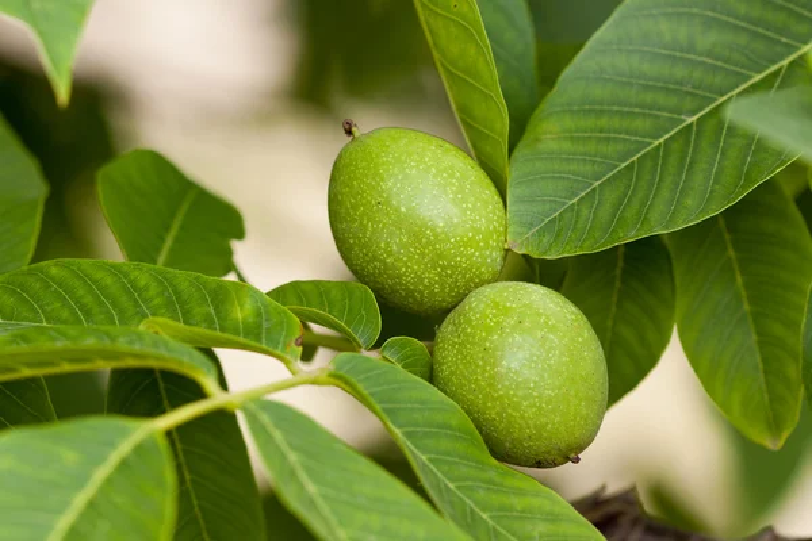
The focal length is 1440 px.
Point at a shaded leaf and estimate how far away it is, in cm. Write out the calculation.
Pixel: (747, 310)
Edge pixels: (742, 202), (753, 440)
Apparent size = sqrt((753 - 742)^2 + (440 - 202)^2) = 238 px
Physical size ≈ 6.7 cm
Depth = focal length * physical size / apparent size = 1440 * 6.7 / 238 = 40.5 cm
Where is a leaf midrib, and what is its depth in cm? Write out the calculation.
Pixel: (750, 319)
Edge pixels: (720, 214), (777, 436)
Apparent size = sqrt((777 - 720)^2 + (436 - 214)^2) = 229 px
Physical size ≈ 6.5 cm
Depth = focal length * physical size / apparent size = 1440 * 6.5 / 229 = 40.9 cm
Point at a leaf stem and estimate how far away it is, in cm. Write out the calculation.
Pixel: (234, 399)
Edge pixels: (153, 424), (329, 371)
Apparent size = sqrt((329 - 153)^2 + (424 - 371)^2) = 184 px
Physical size ≈ 3.8 cm
Depth = focal length * physical size / apparent size = 1440 * 3.8 / 184 = 29.7 cm
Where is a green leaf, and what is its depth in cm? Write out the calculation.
Pixel: (625, 307)
Edge pixels: (621, 245), (632, 388)
Apparent size = sqrt((632 - 621)^2 + (388 - 245)^2) = 143 px
Physical size ≈ 4.2 cm
Depth = focal length * physical size / apparent size = 1440 * 4.2 / 143 = 42.3 cm
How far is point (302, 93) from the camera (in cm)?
61.1
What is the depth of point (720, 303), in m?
0.41
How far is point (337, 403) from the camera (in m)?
0.63
